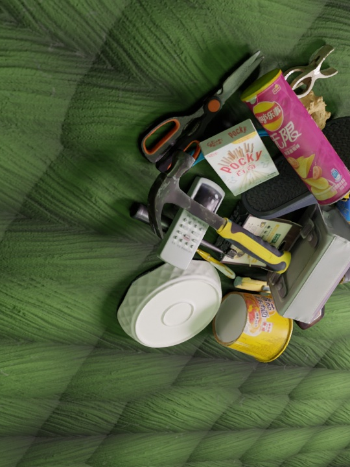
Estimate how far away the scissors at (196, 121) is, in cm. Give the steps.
Edge pixels: (141, 154), (263, 58)
True size parallel to the image plane: about 22.8 cm
Size in pixels = sqrt((263 - 141)^2 + (154 - 58)^2) = 155 px
Focal length: about 590 px
Distance from the camera = focal length * true size / size in pixels = 590 * 22.8 / 155 = 86.8 cm
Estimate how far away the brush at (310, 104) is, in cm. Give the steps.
Edge pixels: (196, 164), (321, 96)
True size parallel to the image plane: about 22.4 cm
Size in pixels = sqrt((321 - 196)^2 + (164 - 96)^2) = 142 px
Distance from the camera = focal length * true size / size in pixels = 590 * 22.4 / 142 = 93.1 cm
